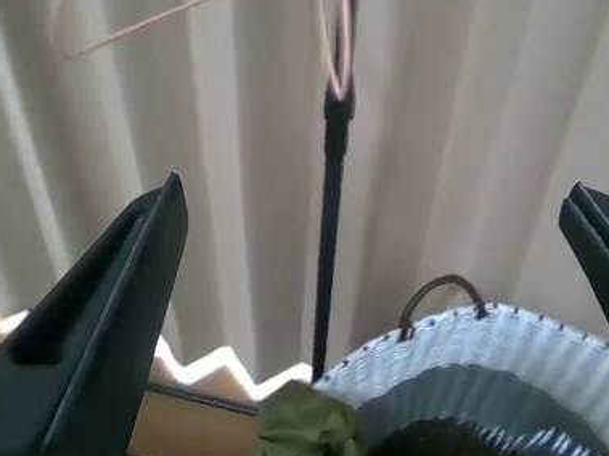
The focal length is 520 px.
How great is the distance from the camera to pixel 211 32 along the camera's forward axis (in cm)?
71.5

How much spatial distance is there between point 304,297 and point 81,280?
2.989 feet

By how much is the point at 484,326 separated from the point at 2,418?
797 mm

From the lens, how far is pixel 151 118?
837mm

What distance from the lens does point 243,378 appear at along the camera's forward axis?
115.3cm

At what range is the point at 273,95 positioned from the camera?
783 millimetres

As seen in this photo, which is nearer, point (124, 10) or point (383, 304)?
point (124, 10)

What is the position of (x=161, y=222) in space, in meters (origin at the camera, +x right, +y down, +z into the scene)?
(-0.050, -0.002, 0.189)

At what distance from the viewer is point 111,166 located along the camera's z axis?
2.959ft

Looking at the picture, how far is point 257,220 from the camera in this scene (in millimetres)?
953

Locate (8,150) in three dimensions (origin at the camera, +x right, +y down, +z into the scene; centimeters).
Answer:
(-49.2, -13.1, 90.3)

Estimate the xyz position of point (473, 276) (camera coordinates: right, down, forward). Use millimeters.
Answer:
(293, 84, 889)

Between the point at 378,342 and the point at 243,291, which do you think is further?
the point at 243,291

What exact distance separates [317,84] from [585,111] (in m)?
0.369

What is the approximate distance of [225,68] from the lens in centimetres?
75.5

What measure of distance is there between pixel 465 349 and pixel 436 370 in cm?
6.3

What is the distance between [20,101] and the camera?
86.3 cm

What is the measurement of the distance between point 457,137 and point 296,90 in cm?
24.2

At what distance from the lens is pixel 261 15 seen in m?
0.710

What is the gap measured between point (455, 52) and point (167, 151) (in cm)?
47.5

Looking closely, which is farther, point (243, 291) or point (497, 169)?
point (243, 291)
